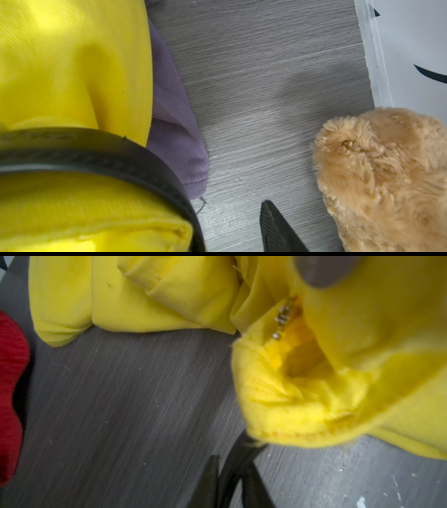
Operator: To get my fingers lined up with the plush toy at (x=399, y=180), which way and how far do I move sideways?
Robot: right by 11.2 centimetres
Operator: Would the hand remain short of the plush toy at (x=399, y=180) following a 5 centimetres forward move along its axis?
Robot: nope
